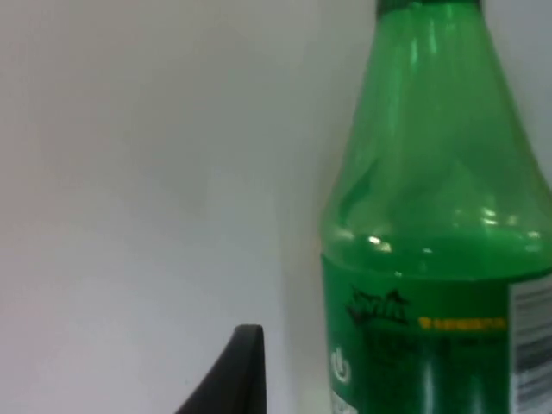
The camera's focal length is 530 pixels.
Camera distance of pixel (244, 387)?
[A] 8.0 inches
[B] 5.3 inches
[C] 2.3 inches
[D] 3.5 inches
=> [D] 3.5 inches
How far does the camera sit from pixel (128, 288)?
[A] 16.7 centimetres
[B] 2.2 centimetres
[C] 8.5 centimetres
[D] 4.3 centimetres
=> [A] 16.7 centimetres
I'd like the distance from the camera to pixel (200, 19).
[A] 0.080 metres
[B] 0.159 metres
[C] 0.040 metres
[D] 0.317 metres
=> [B] 0.159 metres
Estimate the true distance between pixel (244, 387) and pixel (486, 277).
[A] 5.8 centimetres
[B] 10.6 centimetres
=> [A] 5.8 centimetres
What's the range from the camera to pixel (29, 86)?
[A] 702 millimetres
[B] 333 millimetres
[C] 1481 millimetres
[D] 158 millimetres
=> [D] 158 millimetres
